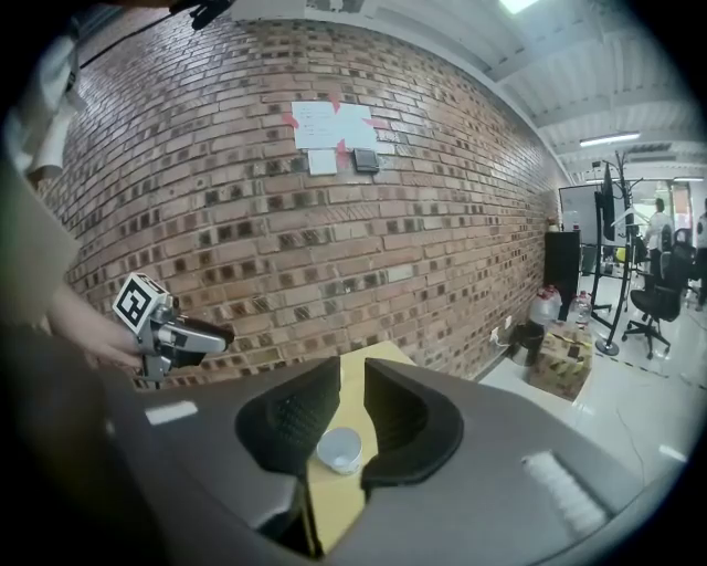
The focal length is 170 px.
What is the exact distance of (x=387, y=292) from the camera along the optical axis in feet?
2.06

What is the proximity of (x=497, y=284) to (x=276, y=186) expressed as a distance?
1299 mm

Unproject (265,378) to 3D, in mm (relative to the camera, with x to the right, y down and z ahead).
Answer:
(-44, 52, 71)

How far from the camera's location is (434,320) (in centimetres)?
73.3

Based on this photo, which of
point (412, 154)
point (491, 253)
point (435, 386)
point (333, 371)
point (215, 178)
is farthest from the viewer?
point (491, 253)

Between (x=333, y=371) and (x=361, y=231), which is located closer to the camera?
(x=333, y=371)

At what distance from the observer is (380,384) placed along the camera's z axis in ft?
0.29

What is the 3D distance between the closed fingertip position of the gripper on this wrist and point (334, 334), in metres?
0.51

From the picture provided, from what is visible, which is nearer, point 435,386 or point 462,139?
point 435,386

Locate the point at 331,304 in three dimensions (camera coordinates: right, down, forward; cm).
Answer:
(-7.4, 9.9, 56.9)

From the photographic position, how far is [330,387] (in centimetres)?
9.6

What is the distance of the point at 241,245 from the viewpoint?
17.85 inches

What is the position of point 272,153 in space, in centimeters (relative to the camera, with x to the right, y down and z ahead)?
(-26.1, -39.4, 43.6)

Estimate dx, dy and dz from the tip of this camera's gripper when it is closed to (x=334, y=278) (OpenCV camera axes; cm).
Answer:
(-5.8, -4.6, 45.2)

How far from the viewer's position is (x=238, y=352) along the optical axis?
485mm

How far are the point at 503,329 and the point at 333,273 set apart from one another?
1.39 metres

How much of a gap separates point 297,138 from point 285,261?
1.363 ft

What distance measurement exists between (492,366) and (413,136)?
1674 mm

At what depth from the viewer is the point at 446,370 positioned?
2.743 feet

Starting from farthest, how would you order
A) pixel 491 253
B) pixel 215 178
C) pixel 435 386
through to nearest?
pixel 491 253 → pixel 215 178 → pixel 435 386

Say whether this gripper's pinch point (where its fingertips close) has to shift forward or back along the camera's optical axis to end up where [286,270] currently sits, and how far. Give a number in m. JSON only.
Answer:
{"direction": "forward", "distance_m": 0.401}

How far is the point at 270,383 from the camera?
0.07 meters

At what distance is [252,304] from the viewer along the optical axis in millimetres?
486

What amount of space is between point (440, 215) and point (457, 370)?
0.94 metres

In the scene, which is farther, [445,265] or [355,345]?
[445,265]

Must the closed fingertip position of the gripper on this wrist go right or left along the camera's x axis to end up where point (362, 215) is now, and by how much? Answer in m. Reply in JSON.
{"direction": "right", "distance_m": 0.039}

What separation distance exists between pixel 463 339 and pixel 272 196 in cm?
115.1
